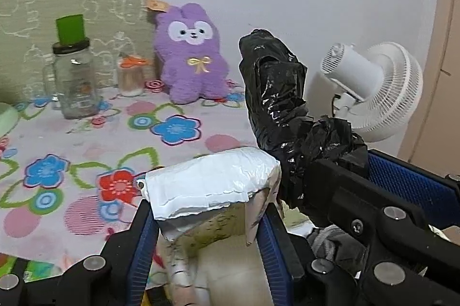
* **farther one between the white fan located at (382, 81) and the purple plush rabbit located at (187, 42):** The white fan.
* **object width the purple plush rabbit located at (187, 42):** 11.7 cm.
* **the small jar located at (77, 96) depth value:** 49.2 cm.
